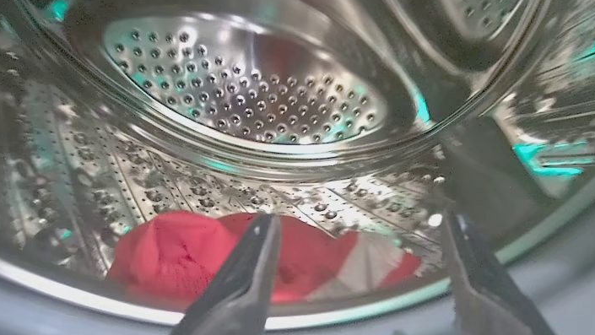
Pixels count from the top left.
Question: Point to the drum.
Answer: x=240, y=85

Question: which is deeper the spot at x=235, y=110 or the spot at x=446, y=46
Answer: The spot at x=235, y=110

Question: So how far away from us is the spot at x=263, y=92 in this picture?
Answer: 0.451m

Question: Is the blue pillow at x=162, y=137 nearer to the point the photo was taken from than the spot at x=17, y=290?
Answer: No blue pillow in this image

